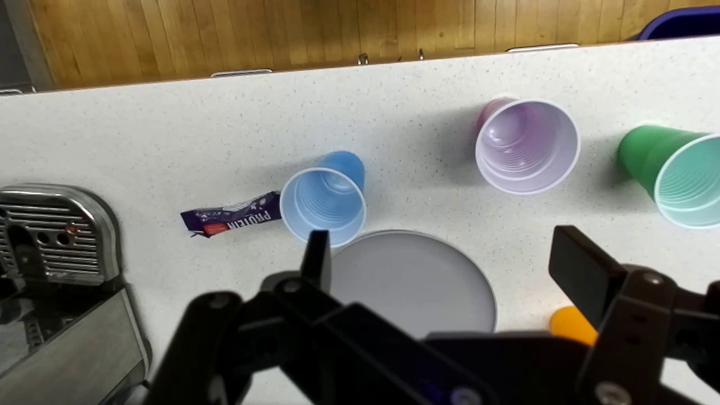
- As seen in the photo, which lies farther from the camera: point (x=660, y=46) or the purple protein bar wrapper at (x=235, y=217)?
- the purple protein bar wrapper at (x=235, y=217)
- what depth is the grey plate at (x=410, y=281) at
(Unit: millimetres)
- approximately 576 millimetres
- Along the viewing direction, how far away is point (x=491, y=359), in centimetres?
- approximately 9.0 centimetres
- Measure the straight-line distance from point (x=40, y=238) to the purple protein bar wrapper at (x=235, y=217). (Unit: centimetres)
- approximately 27.8 centimetres
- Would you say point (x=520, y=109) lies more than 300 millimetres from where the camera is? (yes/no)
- yes
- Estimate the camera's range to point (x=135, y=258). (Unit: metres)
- approximately 0.626 metres
